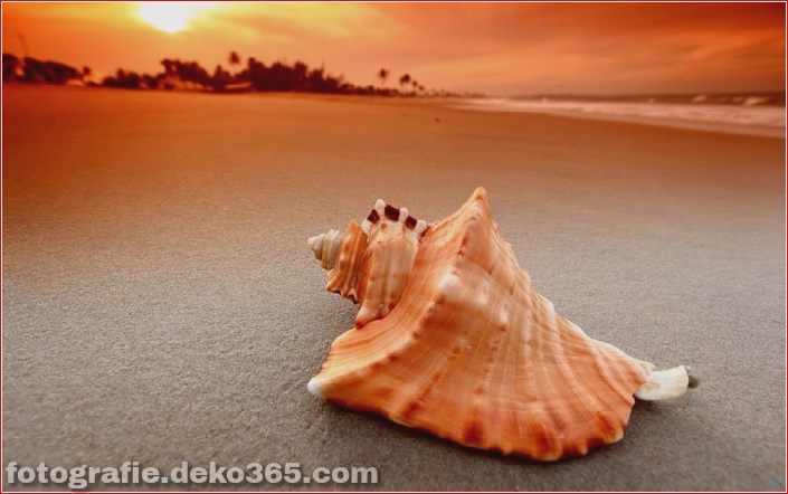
Query: What's the range from the camera to the seashell located at (470, 342) (millimetres)?
Result: 191
Query: Work out how far the spot at pixel (510, 358) is from the camera's viewpoint. Answer in millimetres.
Result: 193
Query: Camera-to-spot at pixel (108, 387) range (millimetres)?
Result: 204
Query: Find the distance between the spot at pixel (538, 388) and the camera. Answer in millimetres.
Result: 190
